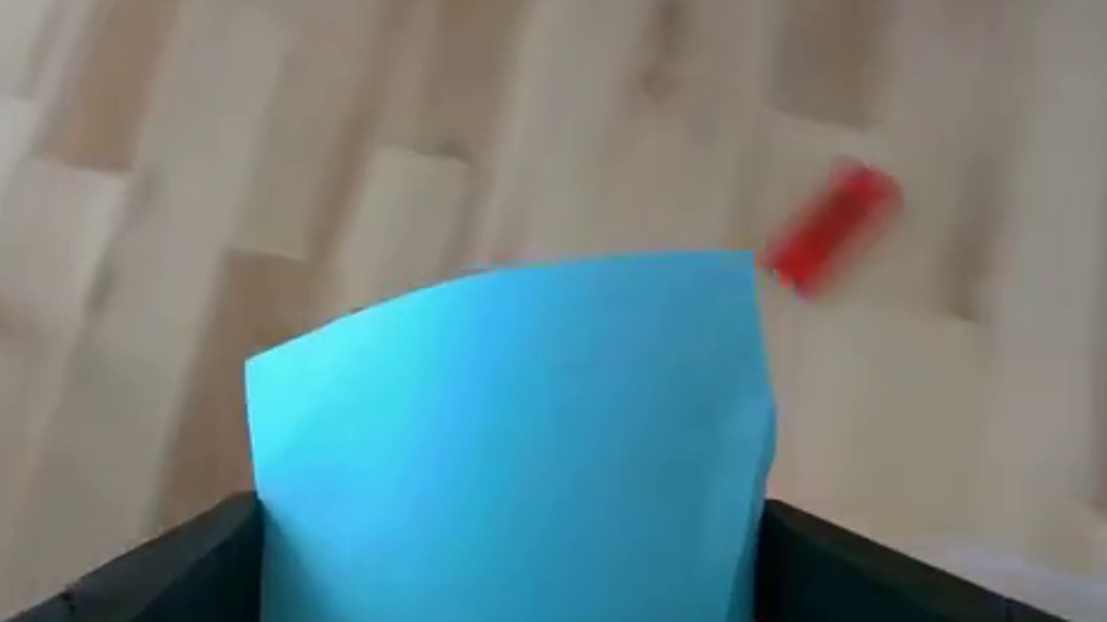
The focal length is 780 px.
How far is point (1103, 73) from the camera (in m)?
0.276
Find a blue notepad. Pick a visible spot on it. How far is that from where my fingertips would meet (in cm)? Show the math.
Where the fingertips would meet: at (524, 538), depth ≈ 11.0 cm
Blue notepad: at (512, 426), depth ≈ 8.4 cm
Forward = object depth − fingertip depth = 8.4 − 11.0 = -2.6 cm
Right of the fingertips ≈ -0.4 cm
Down from the fingertips ≈ -1.6 cm
Distance = √(forward² + right² + down²) = √((-2.6)² + (-0.4)² + (-1.6)²) = 3.1 cm
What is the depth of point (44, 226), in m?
0.278
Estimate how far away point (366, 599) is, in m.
0.088
